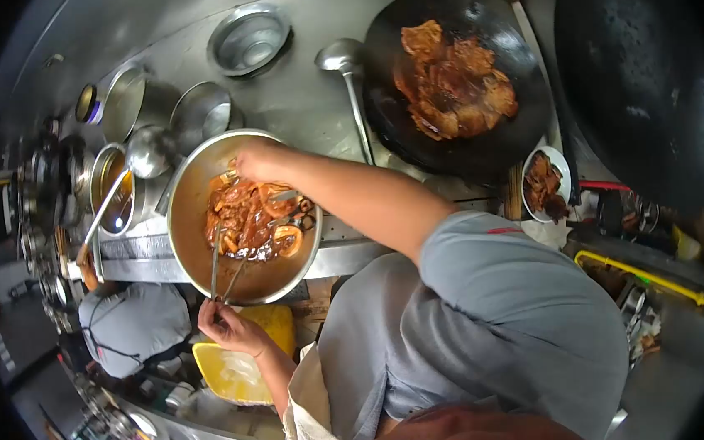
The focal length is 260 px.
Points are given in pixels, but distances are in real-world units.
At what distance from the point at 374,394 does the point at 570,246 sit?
1872mm

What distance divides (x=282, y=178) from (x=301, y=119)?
0.34 metres

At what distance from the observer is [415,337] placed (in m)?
0.21

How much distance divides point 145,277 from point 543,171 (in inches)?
52.05

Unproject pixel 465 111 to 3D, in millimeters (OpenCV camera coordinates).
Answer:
(263, -252, 512)

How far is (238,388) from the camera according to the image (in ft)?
3.15

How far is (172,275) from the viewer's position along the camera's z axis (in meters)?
0.62

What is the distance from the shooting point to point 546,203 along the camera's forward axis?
609 millimetres

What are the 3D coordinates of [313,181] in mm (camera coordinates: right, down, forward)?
(-50, -50, 328)

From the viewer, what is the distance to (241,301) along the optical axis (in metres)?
0.46

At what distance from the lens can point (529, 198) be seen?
588 mm

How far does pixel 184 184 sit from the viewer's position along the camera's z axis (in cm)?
48.3

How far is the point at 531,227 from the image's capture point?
2.869 ft

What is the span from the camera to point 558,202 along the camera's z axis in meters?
0.58

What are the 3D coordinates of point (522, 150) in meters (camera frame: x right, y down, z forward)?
(0.462, -0.187, 0.559)
